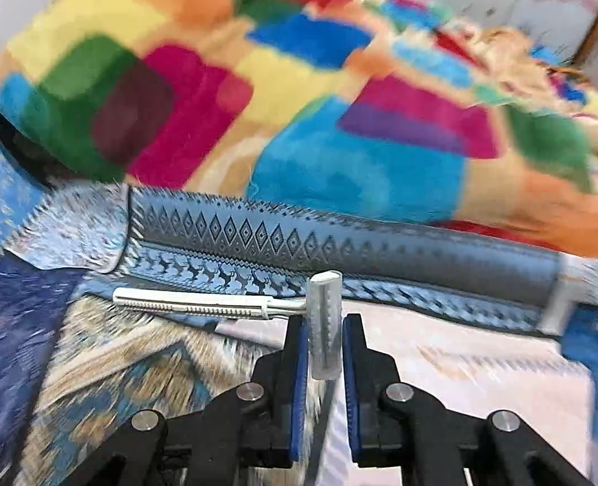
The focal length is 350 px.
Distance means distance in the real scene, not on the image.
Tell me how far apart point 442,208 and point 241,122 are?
0.190 meters

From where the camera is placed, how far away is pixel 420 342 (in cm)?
22.9

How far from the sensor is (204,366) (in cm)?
17.6

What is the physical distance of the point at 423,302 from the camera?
10.25 inches

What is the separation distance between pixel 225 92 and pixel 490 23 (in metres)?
1.367

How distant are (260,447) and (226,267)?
227 mm

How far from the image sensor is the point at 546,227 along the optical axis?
0.234 meters

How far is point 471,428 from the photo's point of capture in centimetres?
6.3

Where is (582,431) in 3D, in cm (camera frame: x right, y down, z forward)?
(20.6, 14.4, 16.0)

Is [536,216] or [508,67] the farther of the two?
[508,67]

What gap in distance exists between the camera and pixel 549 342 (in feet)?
0.796

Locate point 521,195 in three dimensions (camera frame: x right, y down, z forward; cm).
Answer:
(17.3, -3.8, 22.7)

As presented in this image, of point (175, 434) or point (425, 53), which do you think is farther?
point (425, 53)

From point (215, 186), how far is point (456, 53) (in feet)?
1.614

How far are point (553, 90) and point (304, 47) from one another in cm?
68.1

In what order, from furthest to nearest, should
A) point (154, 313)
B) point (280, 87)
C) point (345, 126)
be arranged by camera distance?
point (280, 87)
point (345, 126)
point (154, 313)

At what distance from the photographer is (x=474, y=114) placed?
0.951ft

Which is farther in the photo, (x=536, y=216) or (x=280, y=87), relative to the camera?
(x=280, y=87)

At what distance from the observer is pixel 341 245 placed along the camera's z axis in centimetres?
25.3

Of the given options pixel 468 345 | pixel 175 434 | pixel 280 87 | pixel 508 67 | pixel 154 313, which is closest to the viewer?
pixel 175 434

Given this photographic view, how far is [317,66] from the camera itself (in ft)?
1.111

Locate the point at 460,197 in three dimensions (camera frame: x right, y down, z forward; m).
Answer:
(0.118, -0.033, 0.231)

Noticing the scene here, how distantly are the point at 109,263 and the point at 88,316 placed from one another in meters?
0.125
